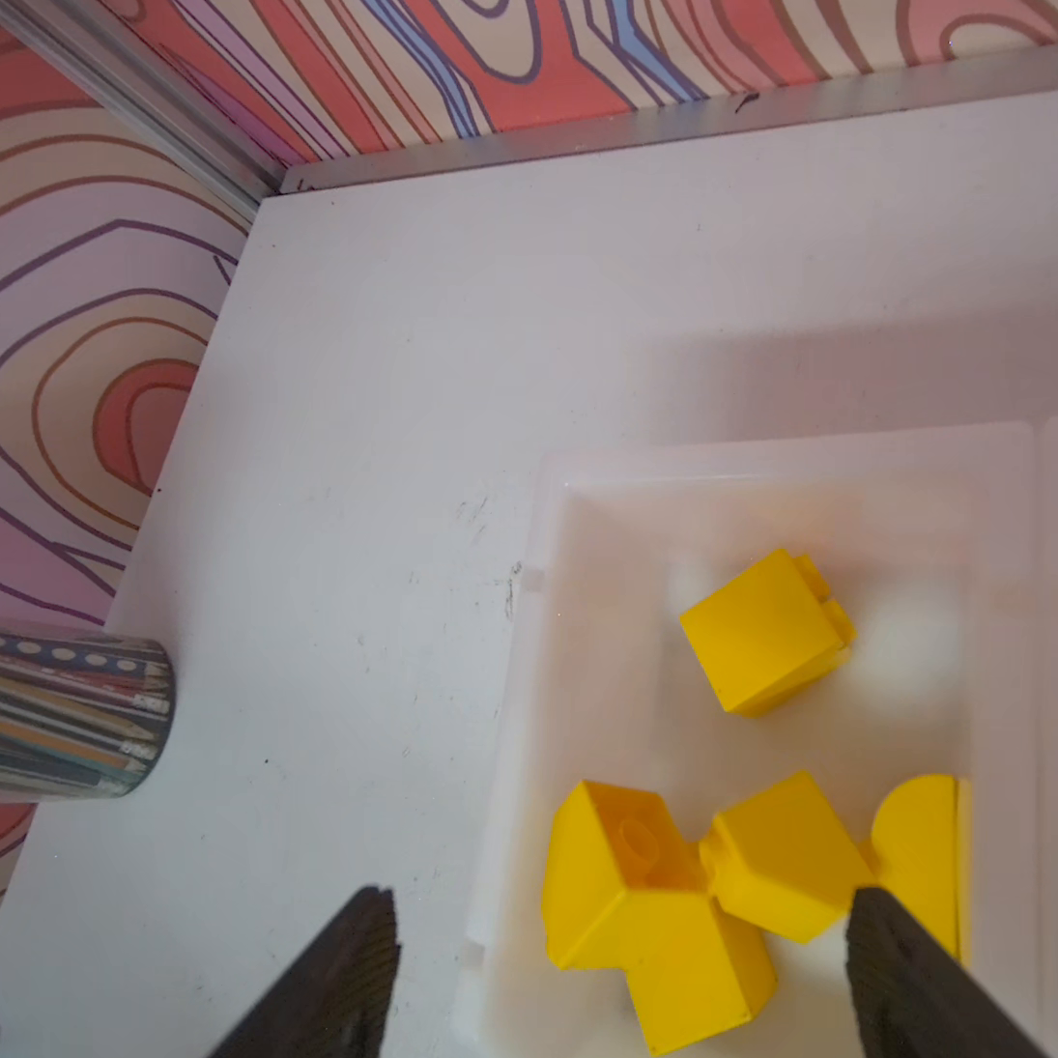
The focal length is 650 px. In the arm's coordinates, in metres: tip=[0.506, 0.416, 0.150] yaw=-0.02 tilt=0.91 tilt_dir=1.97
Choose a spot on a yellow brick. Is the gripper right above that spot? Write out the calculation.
Yellow brick: pixel (768, 635)
Going straight down, the gripper lands at: (750, 872)
Offset right in the picture ≈ 0.005 m
Offset up in the picture ≈ 0.057 m
Picture right, in the arm's axes = (cos(yaw), sin(yaw)) = (cos(-0.02), sin(-0.02)) = (1.000, -0.020)
Picture up, in the arm's axes = (-sin(yaw), cos(yaw)) = (0.020, 1.000)
Move = offset right * picture right + offset up * picture up = 0.005 * (1.000, -0.020) + 0.057 * (0.020, 1.000) = (0.006, 0.057) m
Target = tip + move = (0.506, 0.416) + (0.006, 0.057) = (0.512, 0.473) m
Length of the move = sqrt(0.006^2 + 0.057^2) = 0.057 m
Lined up (within 0.02 m)? 0.057 >= 0.02, so no
